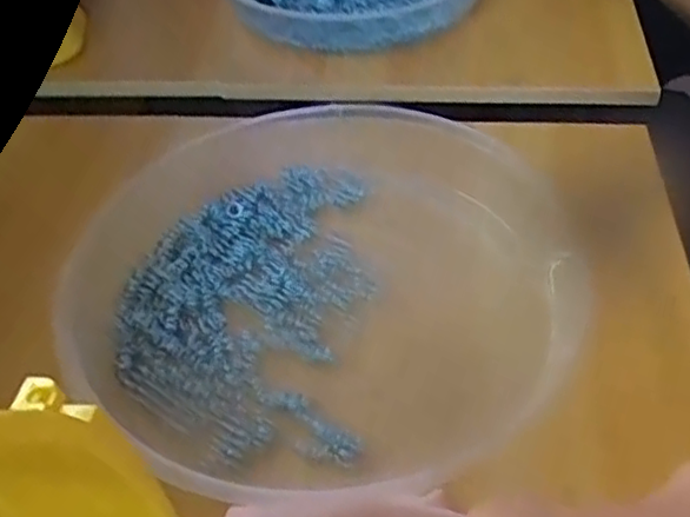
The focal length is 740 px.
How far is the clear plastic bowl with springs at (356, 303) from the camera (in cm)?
36.3
